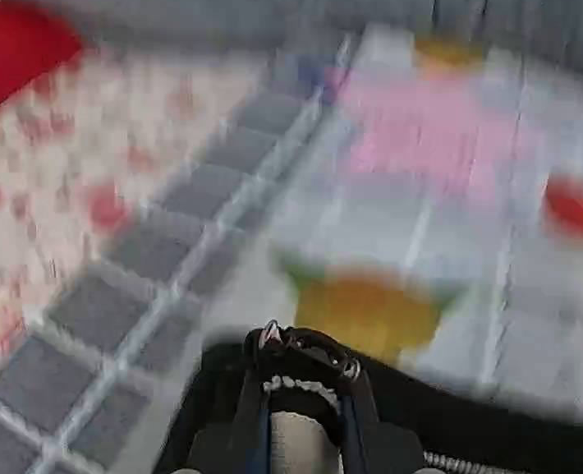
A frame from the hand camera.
Operator: Is the camera closer to pixel (293, 296) than to pixel (358, 447)? Answer in JSON.
Robot: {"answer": false}
Operator: Measure the straight-line distance from pixel (293, 296) to pixel (297, 1). Answer in centimeters. Round it. Answer in JSON.
Robot: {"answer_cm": 25}
Operator: how far away is pixel (297, 1) from the camera in this shot
Answer in centimeters. Round it. Answer in JSON.
Robot: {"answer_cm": 35}
Operator: between pixel (133, 333) and pixel (231, 1) which is further from camera
Answer in JSON.
Robot: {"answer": "pixel (231, 1)"}
